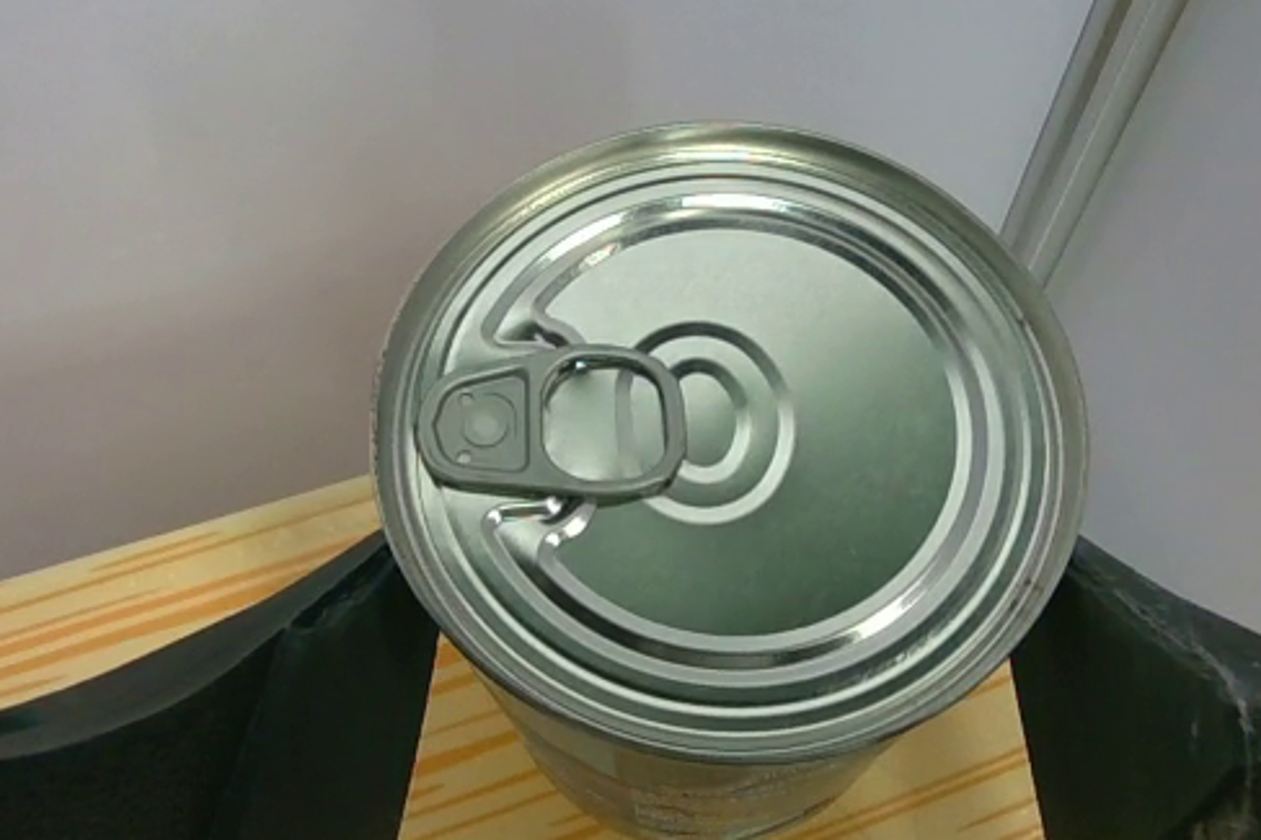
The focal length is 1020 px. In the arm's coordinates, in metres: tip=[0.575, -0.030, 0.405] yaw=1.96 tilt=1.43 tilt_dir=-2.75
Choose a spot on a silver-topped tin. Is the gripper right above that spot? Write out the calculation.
Silver-topped tin: at (735, 435)
Spot straight below the gripper: (725, 528)
Offset right in the image ≈ 0.000 m
Offset up in the image ≈ -0.009 m (as if seen from straight overhead; perspective puts the point's pixel above the landing spot)
Image right, in the arm's axes = (cos(yaw), sin(yaw)) = (cos(1.96), sin(1.96)) = (-0.379, 0.925)
Image up, in the arm's axes = (-sin(yaw), cos(yaw)) = (-0.925, -0.379)
Move = offset right · image right + offset up · image up = 0.000 · (-0.379, 0.925) + (-0.009) · (-0.925, -0.379) = (0.008, 0.003) m
Goal = tip + move = (0.575, -0.030) + (0.008, 0.003) = (0.583, -0.027) m
Distance to move = √(0.008² + 0.003²) = 0.009 m
Lined up (within 0.02 m)? 0.009 < 0.02, so yes
